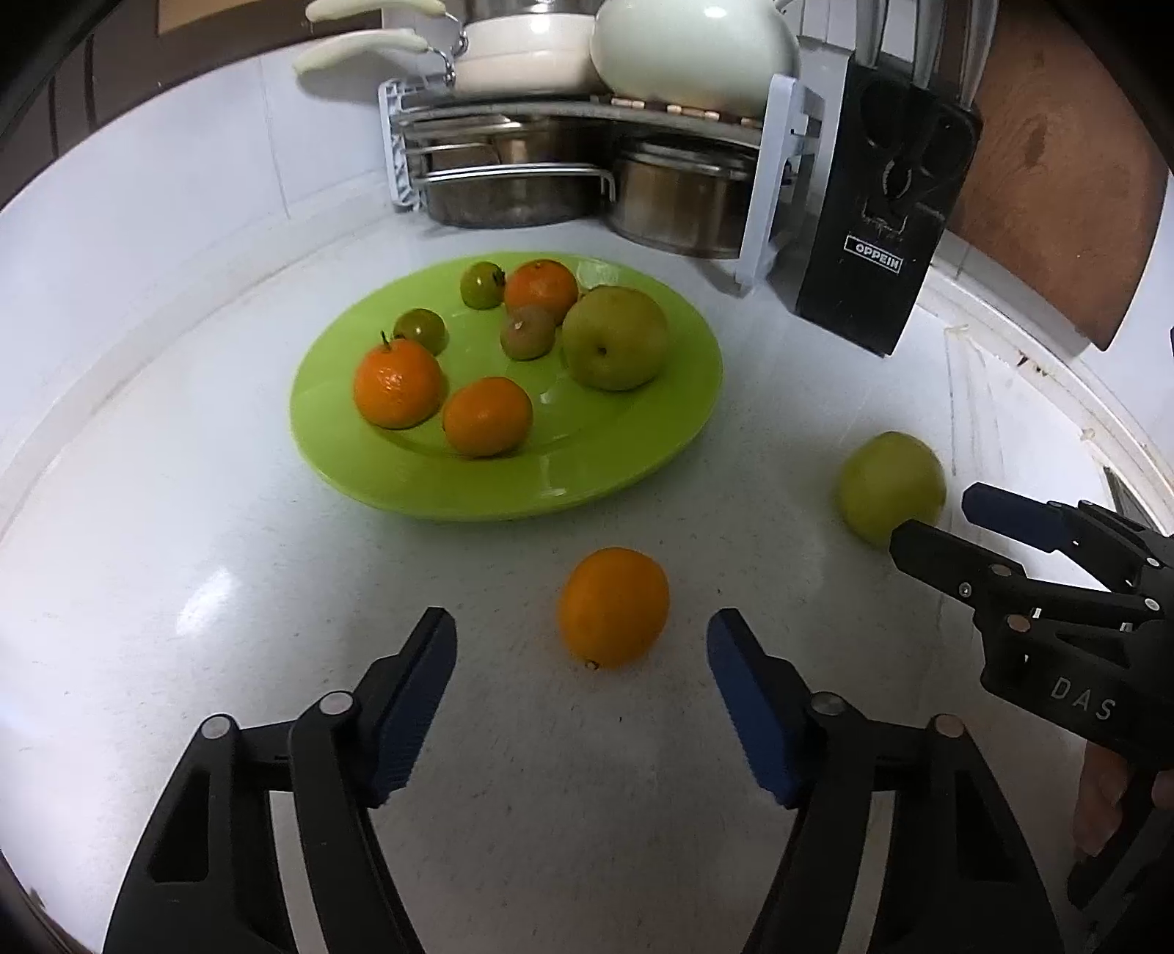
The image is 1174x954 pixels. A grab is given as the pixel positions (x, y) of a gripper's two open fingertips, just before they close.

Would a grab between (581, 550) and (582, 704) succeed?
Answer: Yes

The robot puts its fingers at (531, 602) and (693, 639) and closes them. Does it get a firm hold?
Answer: Yes

